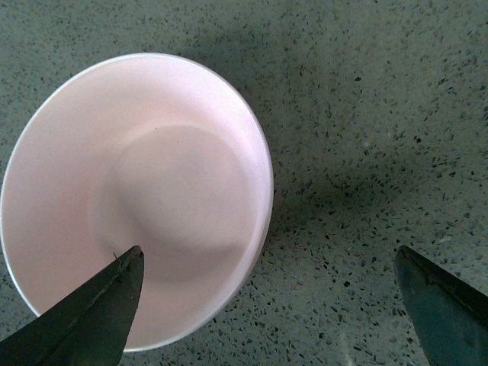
Is the bowl at pixel (138, 191) less than 6 inches from where the fingers end?
Yes
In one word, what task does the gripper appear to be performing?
Grasping
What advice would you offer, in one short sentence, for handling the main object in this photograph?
Hold it gently by the rim and keep it level.
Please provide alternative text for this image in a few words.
Pale pink bowl on a dark speckled surface
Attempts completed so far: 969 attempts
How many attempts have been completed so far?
969 attempts
